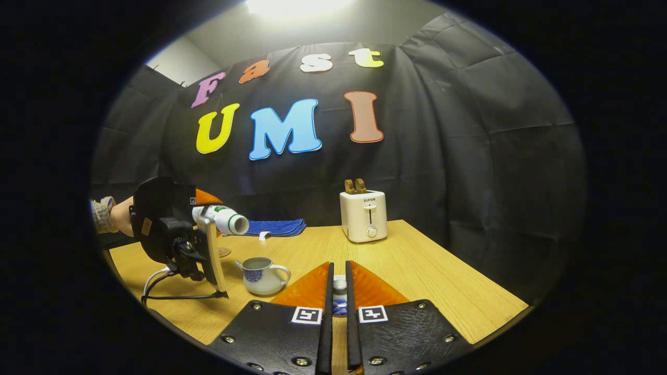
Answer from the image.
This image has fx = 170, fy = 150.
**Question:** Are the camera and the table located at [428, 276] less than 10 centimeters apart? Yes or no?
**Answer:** No

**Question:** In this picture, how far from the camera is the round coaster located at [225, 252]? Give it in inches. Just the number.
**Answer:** 15.9

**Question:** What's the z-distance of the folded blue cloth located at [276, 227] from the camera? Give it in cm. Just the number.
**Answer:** 64.6

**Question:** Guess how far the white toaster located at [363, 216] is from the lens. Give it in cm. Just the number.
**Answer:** 47.5

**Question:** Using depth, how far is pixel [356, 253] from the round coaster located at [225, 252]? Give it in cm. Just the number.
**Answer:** 39.6

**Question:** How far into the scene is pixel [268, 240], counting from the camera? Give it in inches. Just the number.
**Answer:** 21.9

